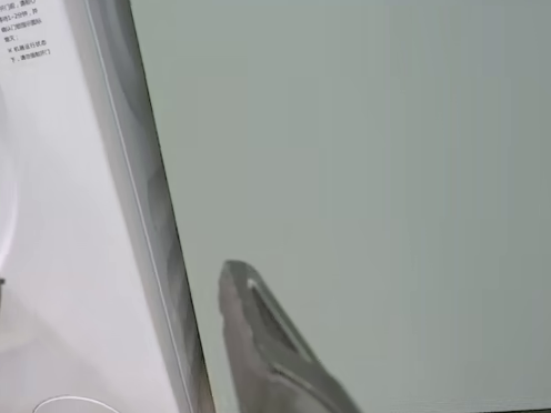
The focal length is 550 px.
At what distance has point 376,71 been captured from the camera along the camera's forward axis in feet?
1.240

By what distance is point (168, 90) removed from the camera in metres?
0.362

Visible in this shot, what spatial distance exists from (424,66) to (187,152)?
160mm

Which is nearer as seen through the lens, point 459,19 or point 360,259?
point 459,19

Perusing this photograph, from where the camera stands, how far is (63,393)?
0.518 m

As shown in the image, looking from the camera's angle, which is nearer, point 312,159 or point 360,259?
point 312,159

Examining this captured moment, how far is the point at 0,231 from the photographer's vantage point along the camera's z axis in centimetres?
41.7

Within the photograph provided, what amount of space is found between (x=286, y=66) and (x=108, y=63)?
4.61 inches

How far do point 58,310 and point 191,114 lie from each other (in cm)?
21.9

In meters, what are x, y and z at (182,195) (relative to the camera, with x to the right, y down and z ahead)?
(-0.068, -0.007, 0.409)

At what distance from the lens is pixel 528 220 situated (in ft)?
1.505

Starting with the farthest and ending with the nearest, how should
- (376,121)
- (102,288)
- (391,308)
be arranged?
(391,308), (102,288), (376,121)

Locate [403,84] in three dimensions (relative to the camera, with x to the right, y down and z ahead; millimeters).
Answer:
(79, -78, 386)

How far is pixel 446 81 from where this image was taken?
1.276 ft

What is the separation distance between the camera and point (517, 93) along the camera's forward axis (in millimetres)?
401

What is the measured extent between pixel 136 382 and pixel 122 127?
0.266 meters

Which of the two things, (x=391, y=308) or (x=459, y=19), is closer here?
(x=459, y=19)

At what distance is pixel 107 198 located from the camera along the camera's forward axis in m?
0.396

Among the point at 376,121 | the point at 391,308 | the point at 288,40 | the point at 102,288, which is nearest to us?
the point at 288,40

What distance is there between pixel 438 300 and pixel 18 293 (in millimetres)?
348

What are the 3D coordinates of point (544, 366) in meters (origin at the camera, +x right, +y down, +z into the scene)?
(0.223, 0.138, 0.551)

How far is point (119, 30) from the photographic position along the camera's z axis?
34.6 cm

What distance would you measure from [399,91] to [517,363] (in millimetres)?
289
